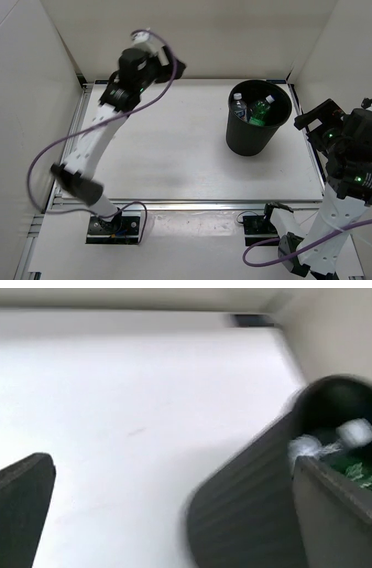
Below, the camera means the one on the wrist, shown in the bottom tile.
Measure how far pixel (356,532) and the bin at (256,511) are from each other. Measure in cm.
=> roughly 36.5 cm
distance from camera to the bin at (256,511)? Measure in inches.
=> I'd say 17.8 in.
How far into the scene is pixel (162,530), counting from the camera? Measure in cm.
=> It's about 58.3 cm away.
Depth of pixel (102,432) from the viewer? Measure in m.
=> Maybe 0.599 m.
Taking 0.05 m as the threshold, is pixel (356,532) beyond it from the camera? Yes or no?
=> yes
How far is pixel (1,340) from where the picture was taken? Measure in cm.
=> 58.0 cm from the camera.
